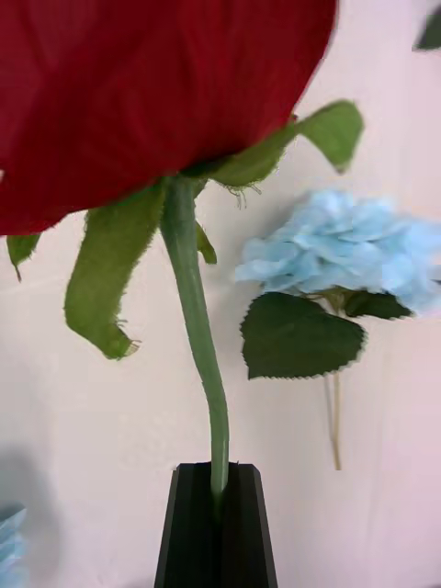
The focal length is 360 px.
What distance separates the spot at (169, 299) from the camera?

12.0 inches.

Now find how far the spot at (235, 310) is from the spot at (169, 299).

2.3 inches.

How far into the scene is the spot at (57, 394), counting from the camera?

11.9 inches.

